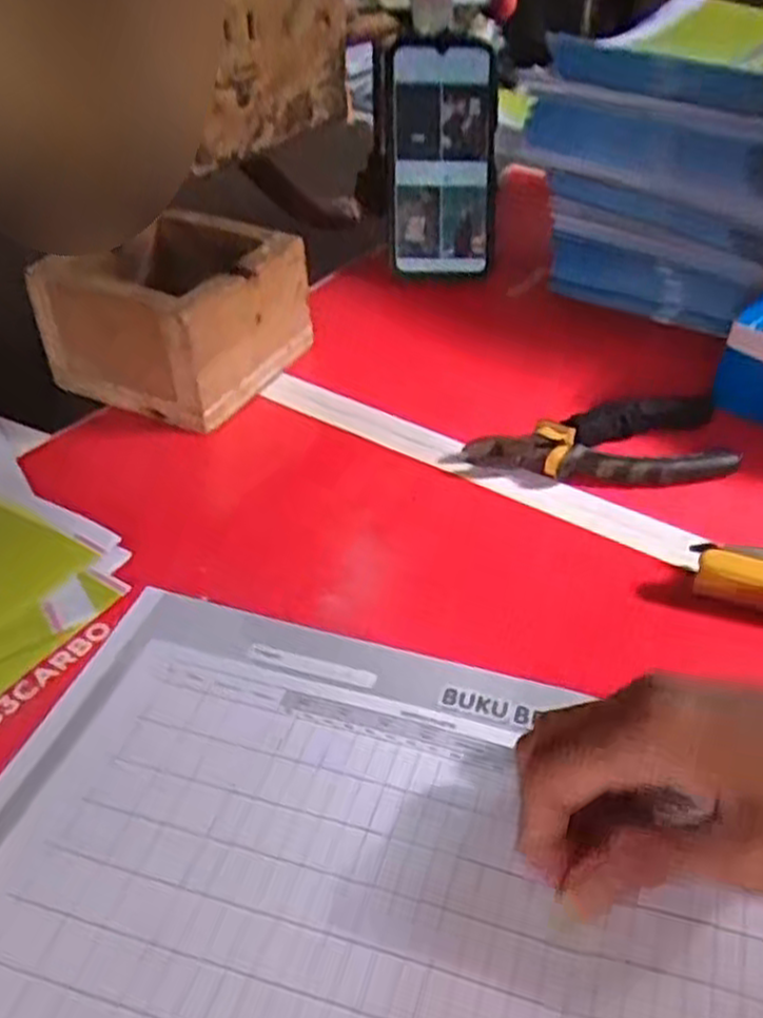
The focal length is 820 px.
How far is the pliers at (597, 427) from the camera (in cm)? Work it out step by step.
Opposite edges: (463, 463), (730, 450)
Physical span parallel to the image plane ~ 15.6 cm
Apparent span = sqrt((730 - 463)**2 + (463 - 450)**2) = 267 px
Distance from the camera = focal length * physical span / apparent span = 820 * 15.6 / 267 = 47.9 cm
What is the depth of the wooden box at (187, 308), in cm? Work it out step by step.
Opposite edges: (34, 321), (312, 322)
Physical span parallel to the image plane ~ 17.7 cm
Apparent span = sqrt((312 - 34)**2 + (322 - 321)**2) = 278 px
Distance from the camera = focal length * physical span / apparent span = 820 * 17.7 / 278 = 52.2 cm
